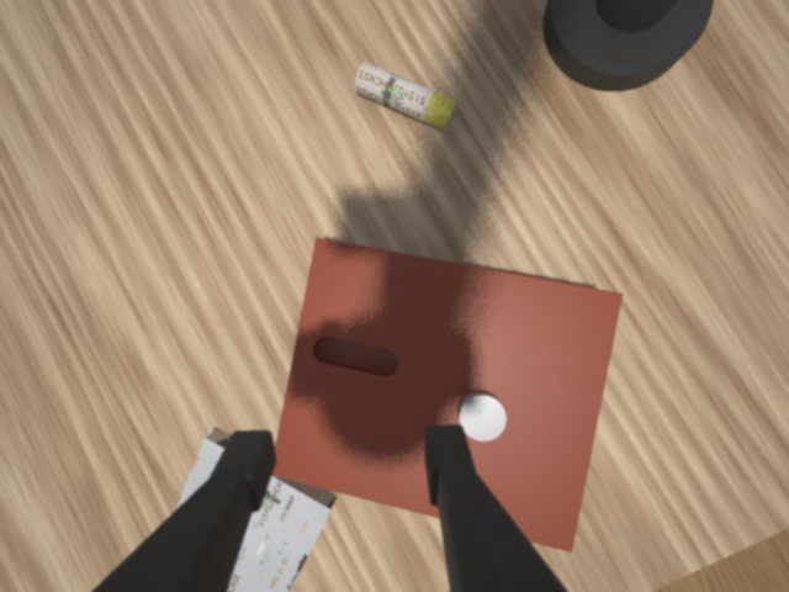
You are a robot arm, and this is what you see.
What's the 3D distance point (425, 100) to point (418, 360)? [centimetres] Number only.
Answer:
15.7
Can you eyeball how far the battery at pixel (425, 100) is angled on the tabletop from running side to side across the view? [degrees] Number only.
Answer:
26
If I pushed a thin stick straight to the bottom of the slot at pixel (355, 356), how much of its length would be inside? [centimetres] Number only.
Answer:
1.1
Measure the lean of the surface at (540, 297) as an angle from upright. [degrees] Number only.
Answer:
90
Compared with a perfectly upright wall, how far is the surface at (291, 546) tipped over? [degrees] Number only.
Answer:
82
